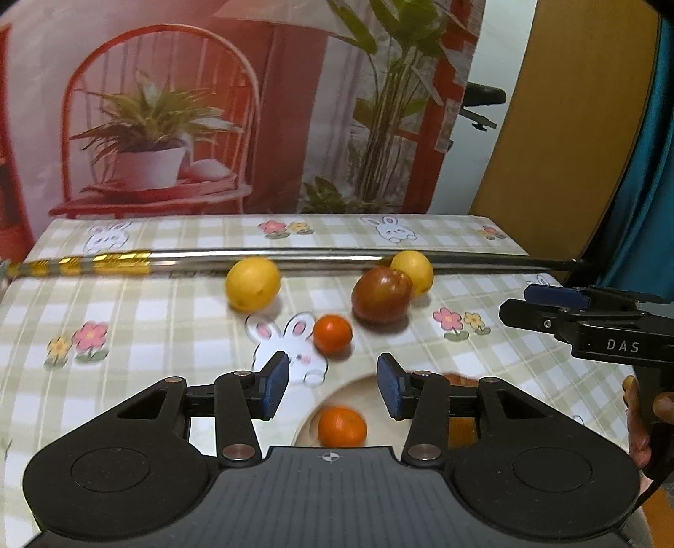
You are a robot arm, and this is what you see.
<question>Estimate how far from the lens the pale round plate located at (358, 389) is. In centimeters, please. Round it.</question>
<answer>25 cm</answer>
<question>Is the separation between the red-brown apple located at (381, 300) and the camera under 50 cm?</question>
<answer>yes</answer>
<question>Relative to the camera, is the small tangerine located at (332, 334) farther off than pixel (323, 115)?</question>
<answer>no</answer>
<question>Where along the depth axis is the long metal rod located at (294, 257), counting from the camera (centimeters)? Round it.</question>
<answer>37 cm</answer>
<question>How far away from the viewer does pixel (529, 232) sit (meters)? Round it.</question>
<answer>0.62 m</answer>
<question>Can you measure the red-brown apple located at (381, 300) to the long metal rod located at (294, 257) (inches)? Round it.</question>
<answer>5 in</answer>
